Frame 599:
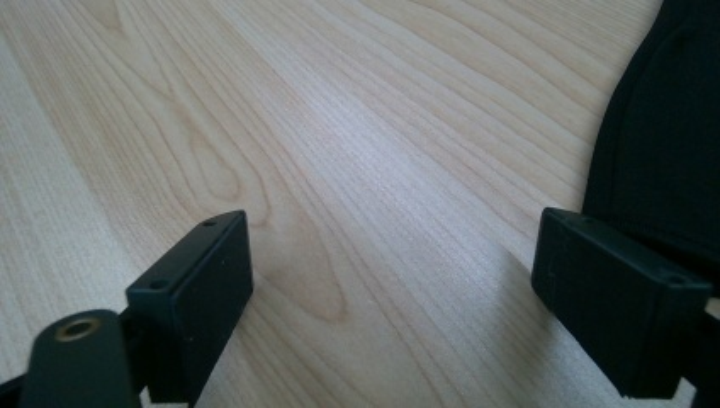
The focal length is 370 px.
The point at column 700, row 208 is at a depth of 102 mm.
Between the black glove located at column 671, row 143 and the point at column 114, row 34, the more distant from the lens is the point at column 114, row 34.
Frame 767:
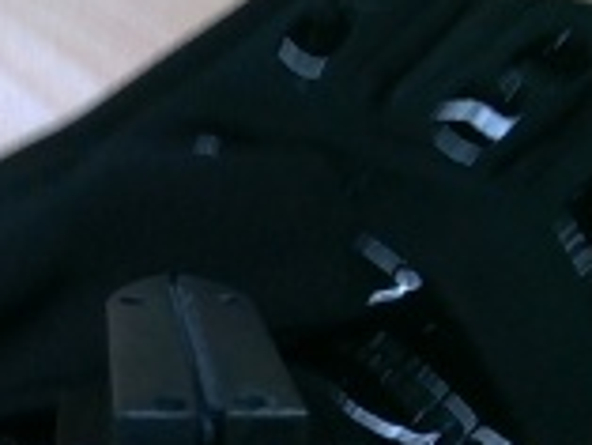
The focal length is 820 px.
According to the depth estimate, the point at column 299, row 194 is 143 mm from the camera.
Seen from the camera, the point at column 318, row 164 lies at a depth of 149 mm.
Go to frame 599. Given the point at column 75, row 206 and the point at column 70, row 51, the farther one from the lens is the point at column 70, row 51.
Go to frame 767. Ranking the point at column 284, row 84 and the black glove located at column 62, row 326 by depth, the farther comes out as the point at column 284, row 84.
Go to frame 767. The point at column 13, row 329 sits 118 mm from the camera.
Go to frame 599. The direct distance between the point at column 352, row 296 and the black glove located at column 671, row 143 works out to 108 mm.
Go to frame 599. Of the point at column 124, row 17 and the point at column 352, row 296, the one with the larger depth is the point at column 124, row 17.
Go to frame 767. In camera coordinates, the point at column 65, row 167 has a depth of 141 mm.
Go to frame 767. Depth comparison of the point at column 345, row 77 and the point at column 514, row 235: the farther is the point at column 345, row 77.
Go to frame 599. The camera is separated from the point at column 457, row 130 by 128 mm.
